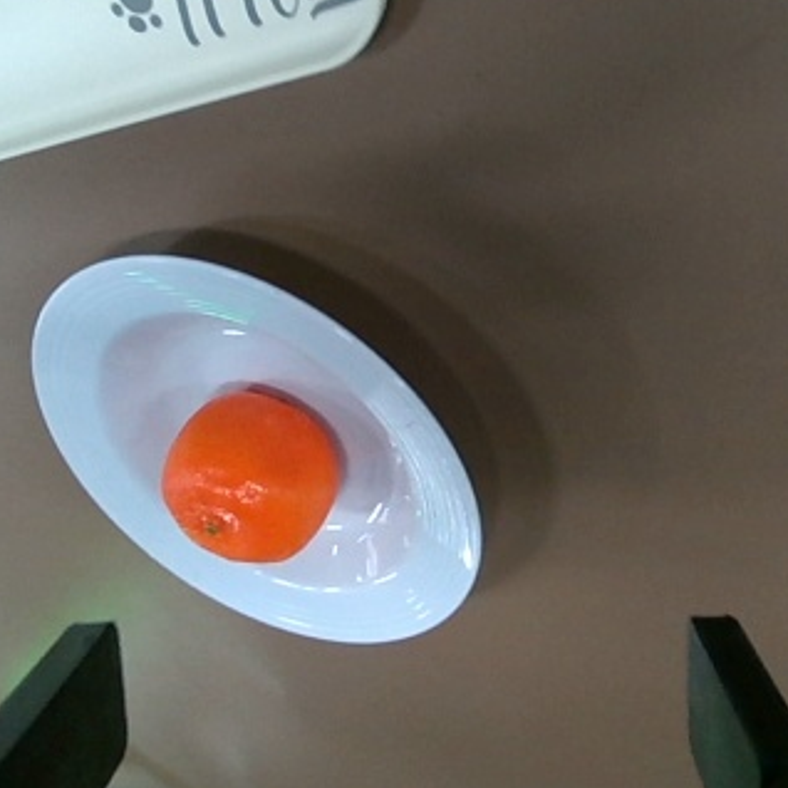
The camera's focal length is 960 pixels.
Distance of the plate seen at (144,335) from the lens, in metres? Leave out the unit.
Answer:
0.411
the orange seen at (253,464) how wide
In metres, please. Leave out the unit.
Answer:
0.073
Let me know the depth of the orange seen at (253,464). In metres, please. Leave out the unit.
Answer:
0.392
